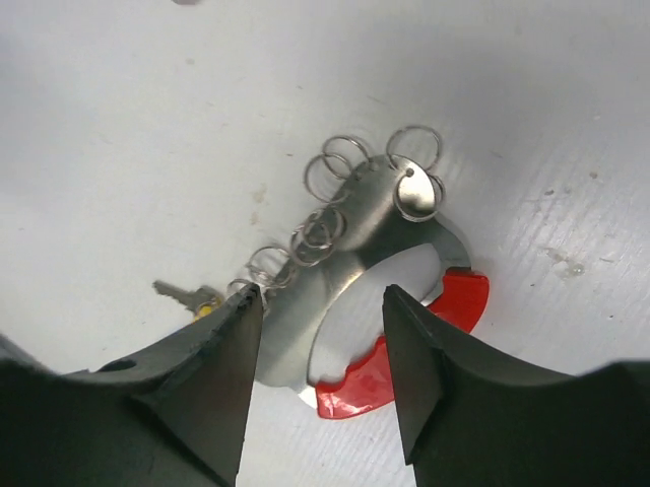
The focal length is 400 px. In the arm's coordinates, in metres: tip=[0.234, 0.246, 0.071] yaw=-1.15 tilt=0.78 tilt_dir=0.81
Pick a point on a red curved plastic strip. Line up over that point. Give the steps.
Red curved plastic strip: at (364, 391)
Spot straight below the gripper: (361, 264)
Gap right in the image ≈ 0.002 m
Gap up in the image ≈ -0.068 m
Image right, in the arm's axes = (cos(yaw), sin(yaw)) = (cos(-1.15), sin(-1.15)) = (0.408, -0.913)
Image up, in the arm's axes = (-sin(yaw), cos(yaw)) = (0.913, 0.408)
Move = gap right × image right + gap up × image up = 0.002 × (0.408, -0.913) + (-0.068) × (0.913, 0.408) = (-0.061, -0.030) m
Target = tip + move = (0.234, 0.246) + (-0.061, -0.030) = (0.173, 0.216) m
Length of the move = √((-0.061)² + (-0.030)²) = 0.068 m
Lined up before the move (within 0.02 m)? 0.068 ≥ 0.02, so no
